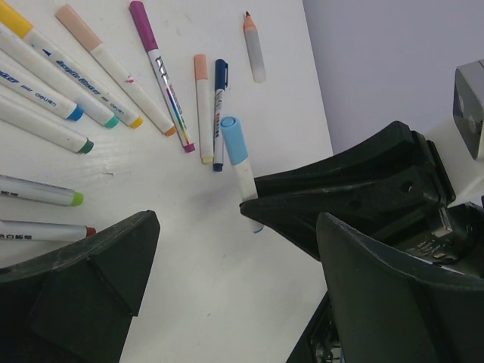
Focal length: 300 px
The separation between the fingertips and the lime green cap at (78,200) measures 11.7 cm.
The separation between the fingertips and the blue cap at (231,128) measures 5.5 cm.
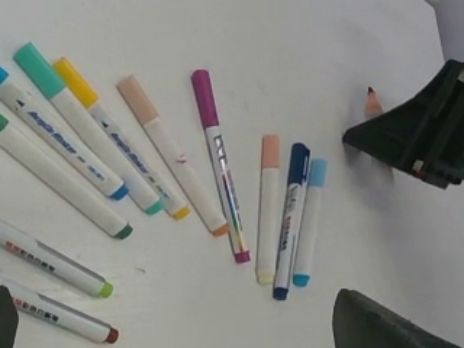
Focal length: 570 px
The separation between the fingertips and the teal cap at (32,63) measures 21.0 cm.
